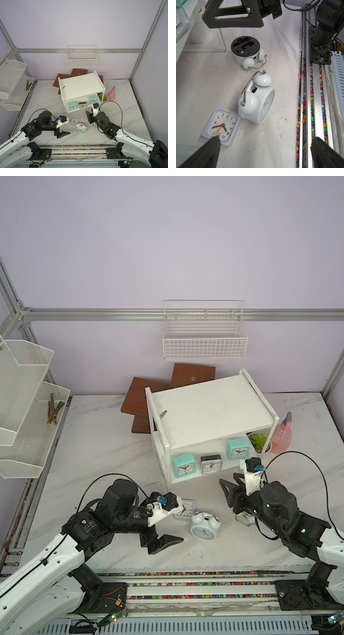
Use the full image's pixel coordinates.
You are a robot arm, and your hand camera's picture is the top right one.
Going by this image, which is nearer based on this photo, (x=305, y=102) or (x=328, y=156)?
(x=328, y=156)

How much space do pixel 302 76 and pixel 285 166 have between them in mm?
240

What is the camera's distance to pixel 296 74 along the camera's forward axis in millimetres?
320

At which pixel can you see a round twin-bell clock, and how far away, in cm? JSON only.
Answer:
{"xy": [257, 103], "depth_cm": 18.0}

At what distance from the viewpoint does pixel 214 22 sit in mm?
148

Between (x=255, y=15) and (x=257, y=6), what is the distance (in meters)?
0.010

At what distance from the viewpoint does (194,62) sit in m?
0.343

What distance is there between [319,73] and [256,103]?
260mm

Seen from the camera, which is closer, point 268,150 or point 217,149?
point 217,149

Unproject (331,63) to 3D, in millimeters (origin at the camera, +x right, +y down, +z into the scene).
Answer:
(254, -68, 346)

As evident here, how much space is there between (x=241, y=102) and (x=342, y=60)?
15.53 inches

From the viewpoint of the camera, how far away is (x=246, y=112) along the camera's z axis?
17.3 cm

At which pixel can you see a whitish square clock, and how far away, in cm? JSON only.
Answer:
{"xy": [222, 126], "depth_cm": 22.3}

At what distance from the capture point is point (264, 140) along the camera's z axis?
0.756 ft

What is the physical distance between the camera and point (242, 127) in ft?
0.806

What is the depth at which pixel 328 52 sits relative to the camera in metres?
0.351

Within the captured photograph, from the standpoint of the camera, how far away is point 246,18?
0.464ft

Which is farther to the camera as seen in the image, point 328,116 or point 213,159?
point 328,116

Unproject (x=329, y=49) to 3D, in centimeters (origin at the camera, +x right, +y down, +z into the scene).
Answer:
(24.9, -11.7, 34.9)
